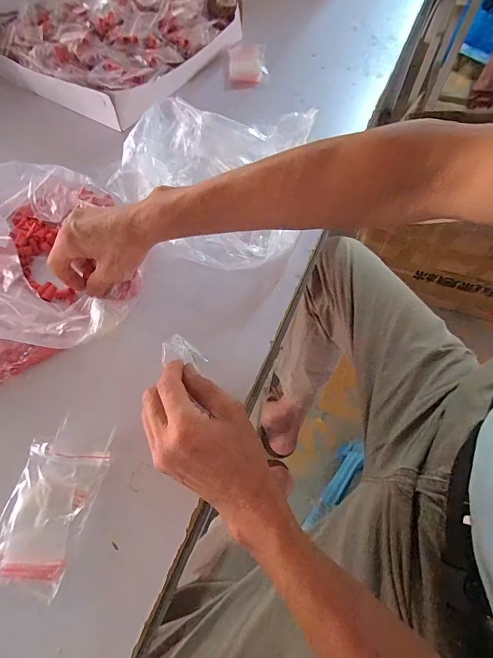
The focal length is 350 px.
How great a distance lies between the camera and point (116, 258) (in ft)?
1.103

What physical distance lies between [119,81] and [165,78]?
76mm

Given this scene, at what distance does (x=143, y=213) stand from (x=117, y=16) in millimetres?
499

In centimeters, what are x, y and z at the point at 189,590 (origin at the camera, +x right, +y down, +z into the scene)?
(-8.3, 36.8, 49.5)

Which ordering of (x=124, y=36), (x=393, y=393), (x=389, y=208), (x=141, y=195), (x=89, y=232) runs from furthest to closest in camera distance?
1. (x=124, y=36)
2. (x=393, y=393)
3. (x=141, y=195)
4. (x=89, y=232)
5. (x=389, y=208)

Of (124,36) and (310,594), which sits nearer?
(310,594)

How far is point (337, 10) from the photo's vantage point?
103.9 cm

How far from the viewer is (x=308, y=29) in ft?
3.493

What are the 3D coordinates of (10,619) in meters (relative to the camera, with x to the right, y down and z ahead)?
(-0.188, 0.230, 0.268)

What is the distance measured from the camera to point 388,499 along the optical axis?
39.3cm

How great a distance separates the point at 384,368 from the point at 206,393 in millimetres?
328

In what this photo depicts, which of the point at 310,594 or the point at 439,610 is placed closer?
the point at 310,594

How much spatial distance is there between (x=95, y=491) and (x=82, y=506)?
15mm

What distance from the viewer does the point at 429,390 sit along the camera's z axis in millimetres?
482

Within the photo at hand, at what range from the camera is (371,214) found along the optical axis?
0.305 meters

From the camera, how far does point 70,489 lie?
30.8 cm

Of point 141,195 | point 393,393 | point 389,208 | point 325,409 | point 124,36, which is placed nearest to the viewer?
point 389,208

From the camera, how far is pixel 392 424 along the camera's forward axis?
481 millimetres

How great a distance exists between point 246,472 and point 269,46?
4.113ft

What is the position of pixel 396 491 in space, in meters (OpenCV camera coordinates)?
(0.158, 0.173, 0.388)

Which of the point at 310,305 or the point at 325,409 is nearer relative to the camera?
the point at 310,305

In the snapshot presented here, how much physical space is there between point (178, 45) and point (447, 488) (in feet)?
2.368

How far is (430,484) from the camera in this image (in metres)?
0.363
